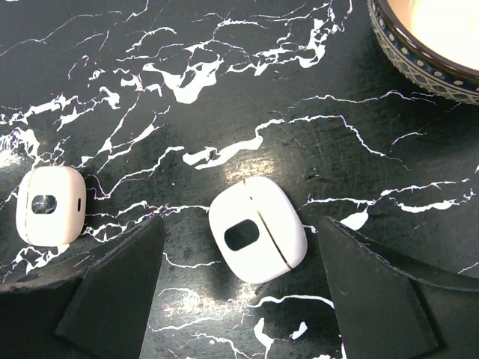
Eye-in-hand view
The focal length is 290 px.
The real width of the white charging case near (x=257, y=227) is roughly 1.7 in.
